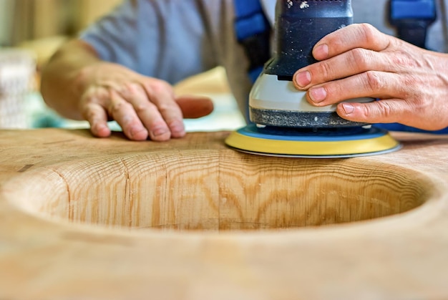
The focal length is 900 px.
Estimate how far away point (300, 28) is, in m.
0.767
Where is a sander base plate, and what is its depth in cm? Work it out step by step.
Position in the image: (313, 141)
Edge pixels: (225, 139), (398, 142)
Apparent size = sqrt((398 - 225)**2 + (142 - 139)**2) = 173 px
True size ~ 15.0 cm
Distance = focal length * true size / apparent size = 900 * 15.0 / 173 = 78.0 cm
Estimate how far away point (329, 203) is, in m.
0.754
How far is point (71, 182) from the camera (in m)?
0.720
